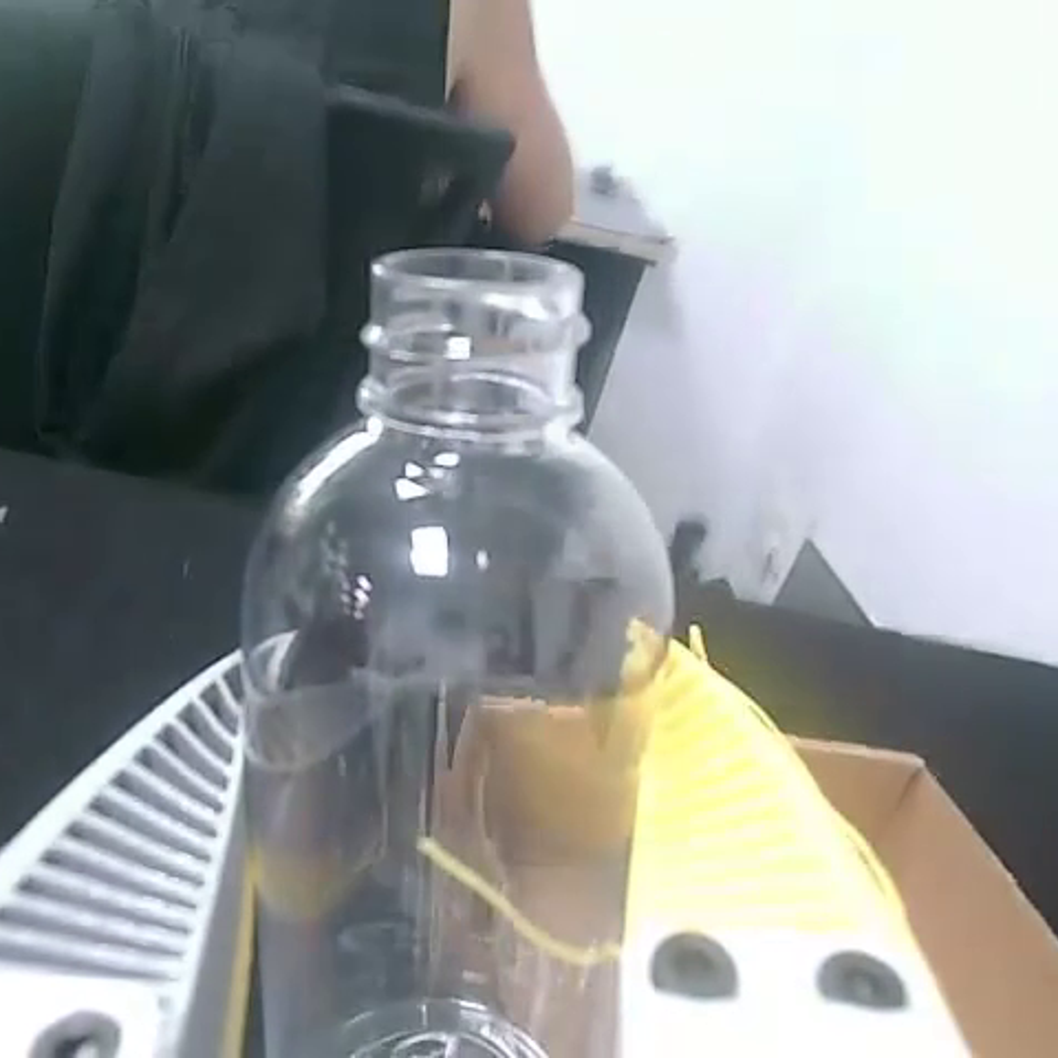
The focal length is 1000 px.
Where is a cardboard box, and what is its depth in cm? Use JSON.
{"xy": [1023, 1001], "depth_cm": 27.3}
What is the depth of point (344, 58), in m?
0.679
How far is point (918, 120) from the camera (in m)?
1.366
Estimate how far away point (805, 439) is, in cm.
152.1
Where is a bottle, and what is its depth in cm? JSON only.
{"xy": [461, 596], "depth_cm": 9.0}
